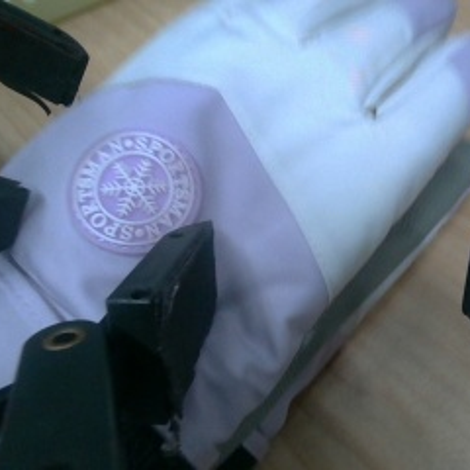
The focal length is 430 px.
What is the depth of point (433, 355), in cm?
14.2
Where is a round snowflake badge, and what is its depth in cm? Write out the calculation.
Position in the image: (138, 188)
Edges: (81, 224), (185, 154)
Span in the image = √((185 − 81)² + (224 − 154)²) = 125 px
Real span ≈ 2.3 cm
Depth = focal length × real span ÷ span in the image = 430 × 2.3 ÷ 125 = 7.9 cm
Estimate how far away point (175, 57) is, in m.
0.099
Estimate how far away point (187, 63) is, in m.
0.097
